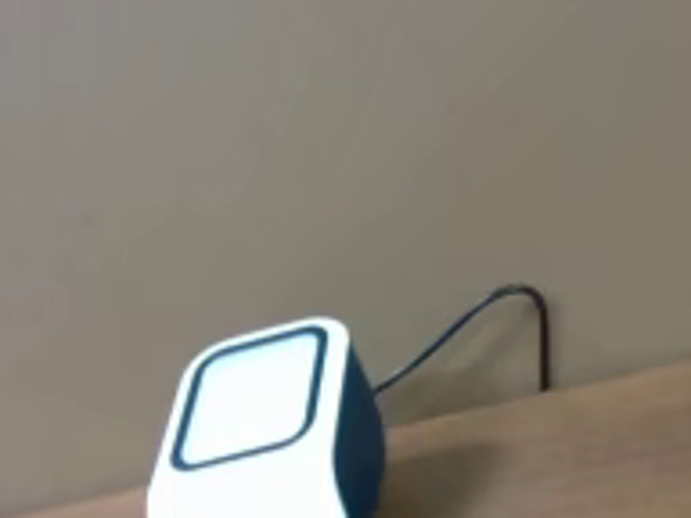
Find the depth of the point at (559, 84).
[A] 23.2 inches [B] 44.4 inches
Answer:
A
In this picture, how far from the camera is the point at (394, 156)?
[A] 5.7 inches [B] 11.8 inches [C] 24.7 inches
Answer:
C
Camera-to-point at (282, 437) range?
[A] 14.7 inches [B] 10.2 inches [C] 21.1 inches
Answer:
C
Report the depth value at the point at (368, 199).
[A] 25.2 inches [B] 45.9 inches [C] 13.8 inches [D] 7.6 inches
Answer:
A
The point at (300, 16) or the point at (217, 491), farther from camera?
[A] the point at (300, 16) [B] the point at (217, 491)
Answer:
A
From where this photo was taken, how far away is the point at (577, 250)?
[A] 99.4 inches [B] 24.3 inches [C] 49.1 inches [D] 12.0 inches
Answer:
B
